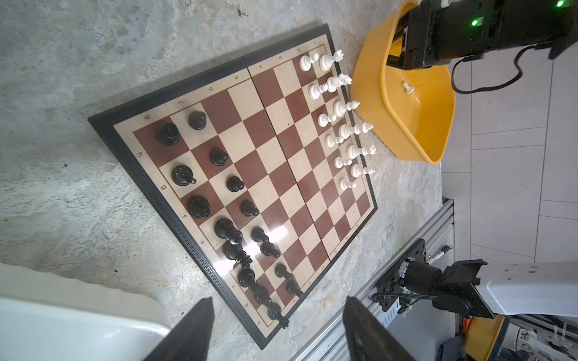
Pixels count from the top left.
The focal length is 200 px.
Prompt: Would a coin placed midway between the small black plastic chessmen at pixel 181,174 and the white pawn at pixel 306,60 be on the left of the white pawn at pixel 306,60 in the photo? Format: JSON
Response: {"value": "yes"}

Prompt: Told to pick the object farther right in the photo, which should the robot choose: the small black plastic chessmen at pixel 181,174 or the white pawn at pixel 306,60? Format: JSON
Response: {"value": "the white pawn"}

